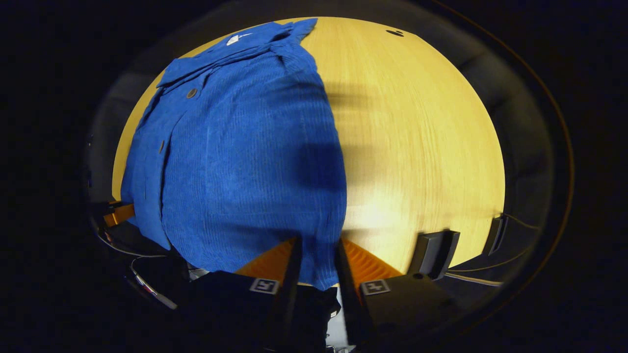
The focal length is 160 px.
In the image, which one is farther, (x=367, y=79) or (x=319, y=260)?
(x=367, y=79)

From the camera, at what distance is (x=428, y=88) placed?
0.500 ft

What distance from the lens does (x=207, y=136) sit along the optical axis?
0.15 metres

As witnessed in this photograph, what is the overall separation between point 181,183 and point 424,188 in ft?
0.92

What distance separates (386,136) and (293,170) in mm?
103

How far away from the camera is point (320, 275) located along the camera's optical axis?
4.92 inches

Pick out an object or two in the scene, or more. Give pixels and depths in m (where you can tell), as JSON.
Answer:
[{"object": "collar", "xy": [235, 41]}, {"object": "garment", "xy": [235, 157], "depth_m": 0.141}]

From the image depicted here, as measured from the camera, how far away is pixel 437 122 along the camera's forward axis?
0.476 feet

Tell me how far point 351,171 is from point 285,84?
0.426 ft

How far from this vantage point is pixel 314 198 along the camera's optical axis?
0.442 ft

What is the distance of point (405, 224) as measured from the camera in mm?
135

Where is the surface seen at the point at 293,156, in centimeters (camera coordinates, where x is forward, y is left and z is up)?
(13.8, 1.9, 2.5)

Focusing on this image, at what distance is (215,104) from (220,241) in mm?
186

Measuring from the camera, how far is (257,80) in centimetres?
14.4

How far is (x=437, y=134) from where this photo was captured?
5.63 inches

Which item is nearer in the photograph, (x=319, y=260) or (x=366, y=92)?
(x=319, y=260)

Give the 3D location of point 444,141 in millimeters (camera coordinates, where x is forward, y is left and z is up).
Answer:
(142, -162, 55)
